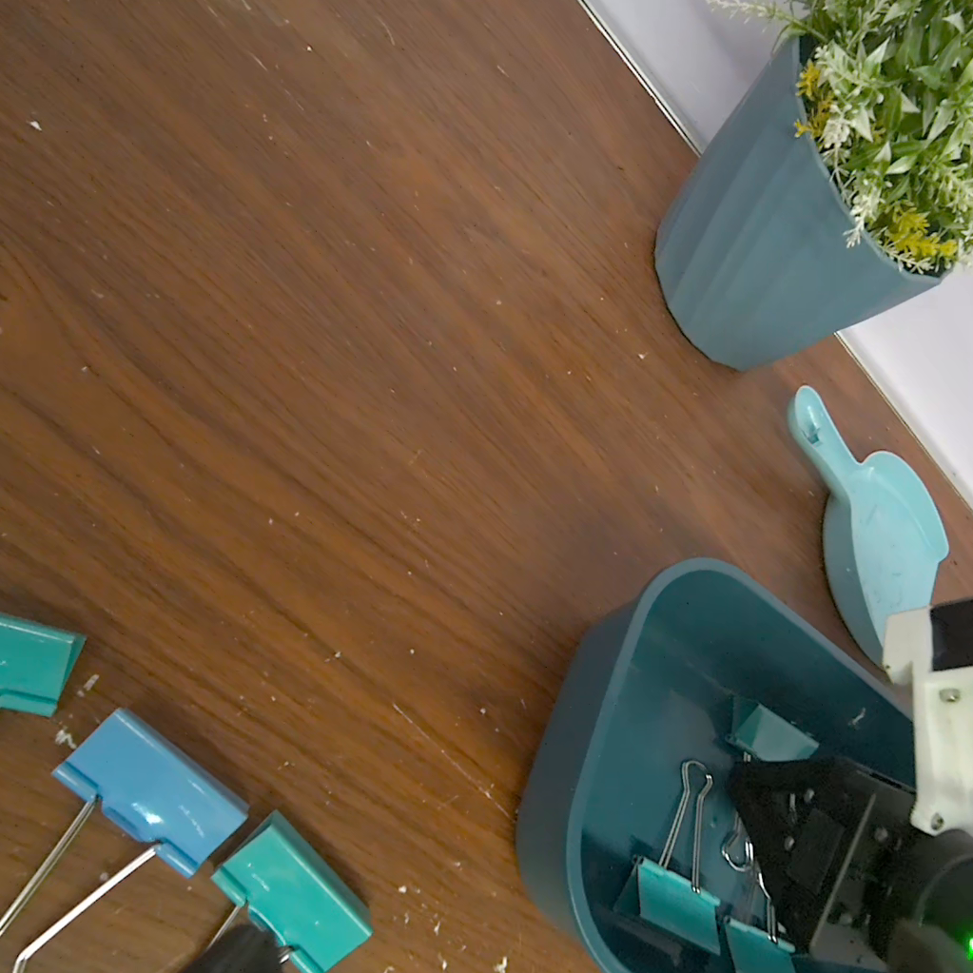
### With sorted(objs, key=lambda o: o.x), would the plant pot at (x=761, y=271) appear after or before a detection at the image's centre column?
after

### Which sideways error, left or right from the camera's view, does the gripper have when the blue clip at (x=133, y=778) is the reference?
right

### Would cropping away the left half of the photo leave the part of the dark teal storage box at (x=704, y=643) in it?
yes

